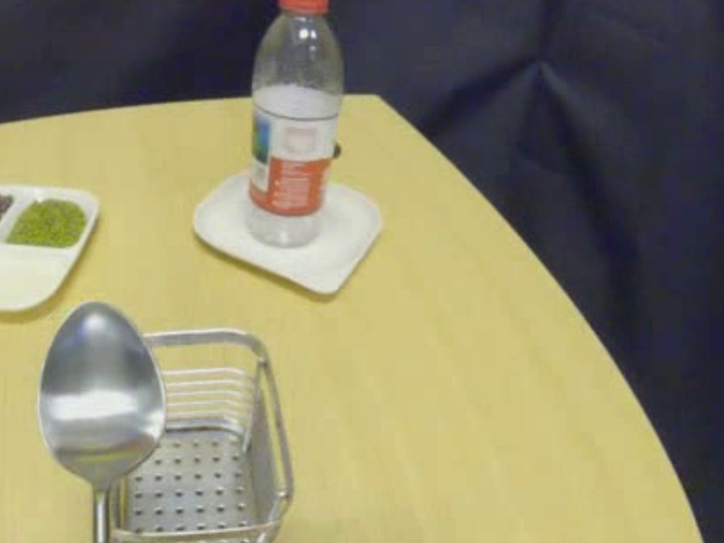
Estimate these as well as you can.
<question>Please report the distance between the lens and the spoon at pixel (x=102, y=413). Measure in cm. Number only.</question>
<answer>14.0</answer>
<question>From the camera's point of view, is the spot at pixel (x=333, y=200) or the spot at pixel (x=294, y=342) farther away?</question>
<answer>spot at pixel (x=333, y=200)</answer>
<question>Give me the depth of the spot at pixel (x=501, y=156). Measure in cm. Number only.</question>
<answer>98.6</answer>
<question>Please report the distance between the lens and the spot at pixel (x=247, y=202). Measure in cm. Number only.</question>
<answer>46.2</answer>
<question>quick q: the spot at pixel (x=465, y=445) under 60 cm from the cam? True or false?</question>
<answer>true</answer>
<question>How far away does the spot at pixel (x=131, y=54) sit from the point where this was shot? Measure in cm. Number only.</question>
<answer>68.8</answer>
